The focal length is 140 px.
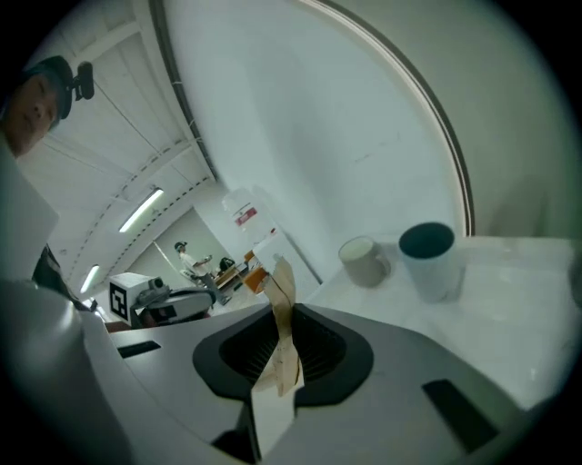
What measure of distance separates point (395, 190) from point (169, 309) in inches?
17.06

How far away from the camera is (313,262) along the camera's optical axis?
1.05 meters

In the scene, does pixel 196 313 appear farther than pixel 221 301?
No

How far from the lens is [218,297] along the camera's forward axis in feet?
9.62

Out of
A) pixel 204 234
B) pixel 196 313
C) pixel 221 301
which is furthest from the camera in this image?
pixel 204 234

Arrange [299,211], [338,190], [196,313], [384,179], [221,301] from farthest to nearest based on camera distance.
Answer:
[221,301] → [299,211] → [338,190] → [384,179] → [196,313]

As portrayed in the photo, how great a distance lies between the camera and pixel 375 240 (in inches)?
13.41

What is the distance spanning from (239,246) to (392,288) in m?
3.84

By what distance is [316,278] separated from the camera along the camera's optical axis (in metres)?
1.23

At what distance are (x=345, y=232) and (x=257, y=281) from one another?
1520mm

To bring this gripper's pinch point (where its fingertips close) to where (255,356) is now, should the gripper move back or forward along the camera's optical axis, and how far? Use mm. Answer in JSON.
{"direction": "back", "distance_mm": 36}

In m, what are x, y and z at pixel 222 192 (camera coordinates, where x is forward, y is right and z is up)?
(3.563, -1.861, 1.205)

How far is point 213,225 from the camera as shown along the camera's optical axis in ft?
11.67

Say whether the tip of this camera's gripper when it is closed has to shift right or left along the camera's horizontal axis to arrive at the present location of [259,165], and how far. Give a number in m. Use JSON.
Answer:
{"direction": "left", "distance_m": 0.150}

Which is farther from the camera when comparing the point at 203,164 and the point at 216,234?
the point at 216,234

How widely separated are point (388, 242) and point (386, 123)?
255 millimetres

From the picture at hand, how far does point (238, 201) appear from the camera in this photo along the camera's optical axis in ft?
3.33

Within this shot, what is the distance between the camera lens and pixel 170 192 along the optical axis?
2.79m

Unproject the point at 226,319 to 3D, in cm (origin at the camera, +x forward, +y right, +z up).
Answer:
(7.2, -3.8, -5.2)

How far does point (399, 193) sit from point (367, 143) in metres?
0.11

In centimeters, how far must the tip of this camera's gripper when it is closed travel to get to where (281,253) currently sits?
99.7

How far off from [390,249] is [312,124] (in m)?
0.35

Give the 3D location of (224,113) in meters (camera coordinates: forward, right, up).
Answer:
(0.579, -0.359, 0.678)

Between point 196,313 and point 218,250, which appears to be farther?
point 218,250

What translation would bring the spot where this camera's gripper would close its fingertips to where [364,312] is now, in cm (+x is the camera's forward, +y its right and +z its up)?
(12.4, 15.7, -10.3)

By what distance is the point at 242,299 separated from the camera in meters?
2.59

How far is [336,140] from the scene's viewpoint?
0.25 meters
